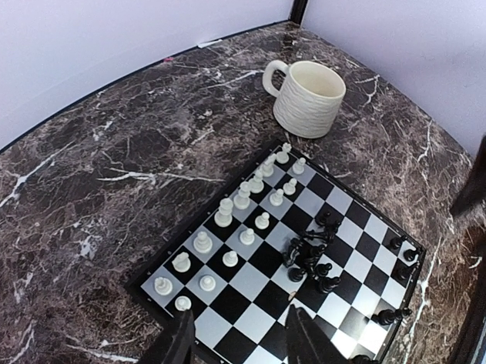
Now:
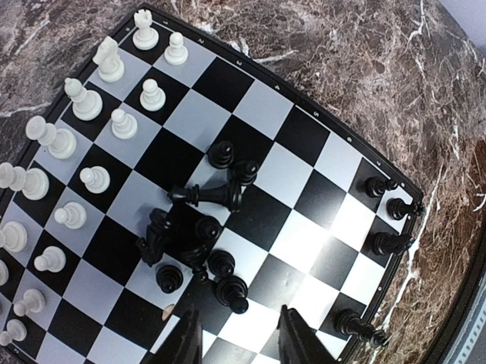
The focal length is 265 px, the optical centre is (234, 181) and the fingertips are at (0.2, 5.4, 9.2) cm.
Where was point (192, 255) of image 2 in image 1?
[312, 260]
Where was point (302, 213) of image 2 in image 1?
[359, 251]
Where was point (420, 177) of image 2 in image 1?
[425, 243]
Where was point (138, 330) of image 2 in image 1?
[273, 306]
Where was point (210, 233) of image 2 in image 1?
[320, 252]
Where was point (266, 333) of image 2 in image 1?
[342, 316]
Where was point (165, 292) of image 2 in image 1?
[293, 281]
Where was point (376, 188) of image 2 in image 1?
[396, 242]
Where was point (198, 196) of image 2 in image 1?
[313, 235]
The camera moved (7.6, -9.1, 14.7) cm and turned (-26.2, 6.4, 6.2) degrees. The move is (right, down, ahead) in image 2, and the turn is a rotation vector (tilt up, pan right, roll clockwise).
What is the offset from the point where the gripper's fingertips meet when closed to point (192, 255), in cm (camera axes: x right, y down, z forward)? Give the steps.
Same point in image 1: (312, 260)
Lens distortion: small
Corrected for the turn = (312, 260) rotated by (26.2, -6.4, -6.2) degrees = (280, 129)
Shift in y = 129 − 255 = -126 px
Pixels from centre = 129 − 181 = -52 px
Depth = (focal length × move down − pixels from centre × move ahead) / shift = (265 × (-9.1) − (-52) × 14.7) / (-126) = (-2411.5 − (-764.4)) / (-126) = -1647.1 / (-126) = 13.1 cm
Right of the camera = (x − centre x) × depth / focal length = (192 − 234) × 13.1 / 265 = -2.1 cm
Down from the camera = (y − centre y) × depth / focal length = (255 − 181) × 13.1 / 265 = 3.7 cm
From the fingertips = (right, down, depth) − fingertips = (-2.1, 3.7, 13.1) − (0.2, 5.4, 9.2) = (-2.3, -1.7, 3.9) cm
If I closed now, would that point be between the fingertips? no
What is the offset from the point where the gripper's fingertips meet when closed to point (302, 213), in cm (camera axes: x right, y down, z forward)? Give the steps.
Same point in image 1: (359, 251)
Lens distortion: too large to triangulate
Estimated depth ≈ 16.6 cm
Right of the camera ≈ 4.4 cm
Down from the camera ≈ 2.1 cm
From the fingertips = (right, down, depth) − fingertips = (4.4, 2.1, 16.6) − (0.2, 5.4, 9.2) = (4.2, -3.3, 7.4) cm
If I closed now, would that point be between the fingertips? no
